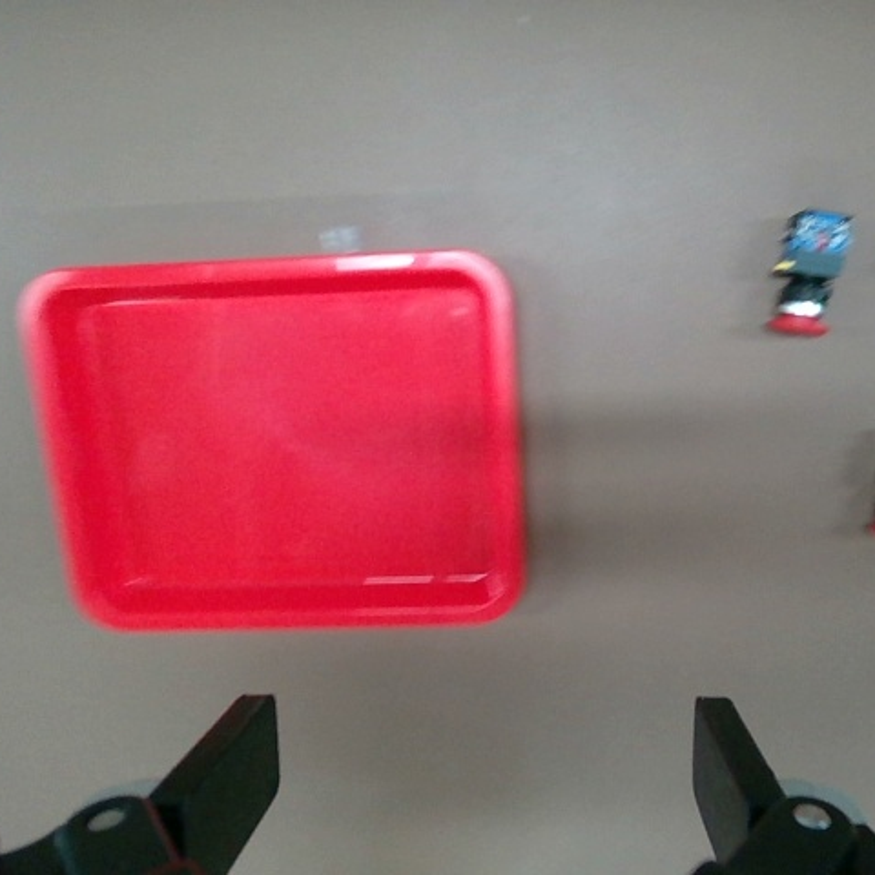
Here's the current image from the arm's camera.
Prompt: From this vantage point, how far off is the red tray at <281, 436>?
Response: 51.4 cm

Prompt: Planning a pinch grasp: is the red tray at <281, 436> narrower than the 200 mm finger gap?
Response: no

